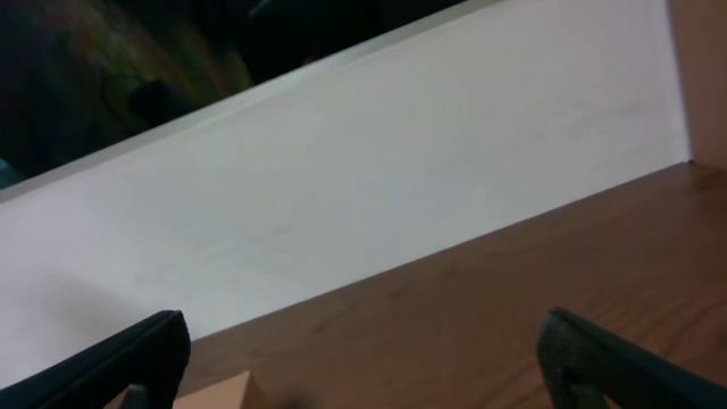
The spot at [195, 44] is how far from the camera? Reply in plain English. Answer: The camera sees the spot at [195, 44] at a depth of 0.591 m.
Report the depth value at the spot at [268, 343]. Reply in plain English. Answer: In camera coordinates, the spot at [268, 343] has a depth of 0.591 m.
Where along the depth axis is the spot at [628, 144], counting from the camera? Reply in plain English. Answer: In camera coordinates, the spot at [628, 144] has a depth of 0.630 m.
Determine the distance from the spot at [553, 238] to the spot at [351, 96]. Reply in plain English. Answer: The distance of the spot at [553, 238] from the spot at [351, 96] is about 0.388 m.
